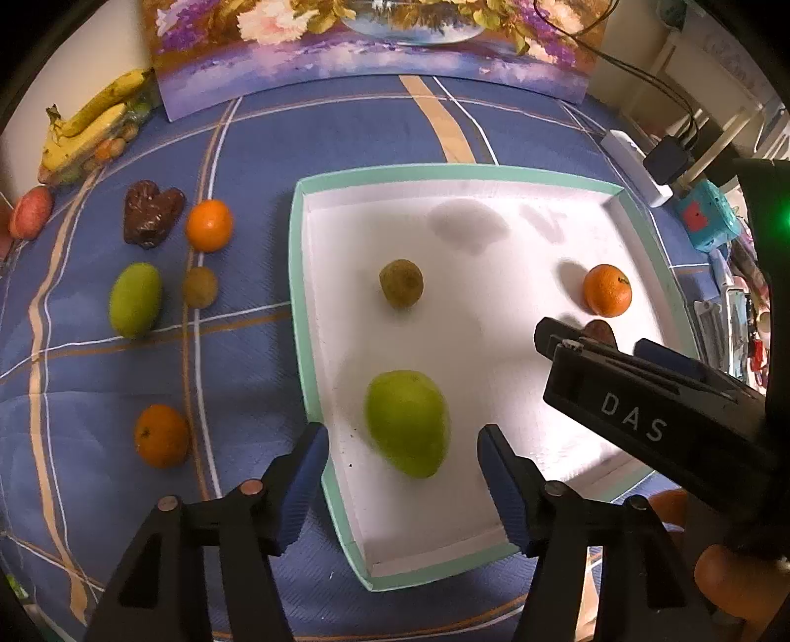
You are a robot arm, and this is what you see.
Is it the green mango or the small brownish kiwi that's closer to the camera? The green mango.
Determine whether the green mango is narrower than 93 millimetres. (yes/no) Yes.
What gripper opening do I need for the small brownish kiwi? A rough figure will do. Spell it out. Twenty-three millimetres.
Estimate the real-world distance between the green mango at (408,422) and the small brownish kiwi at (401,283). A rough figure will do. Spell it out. Seventy-two millimetres.
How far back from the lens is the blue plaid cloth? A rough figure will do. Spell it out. Two hundred thirteen millimetres.
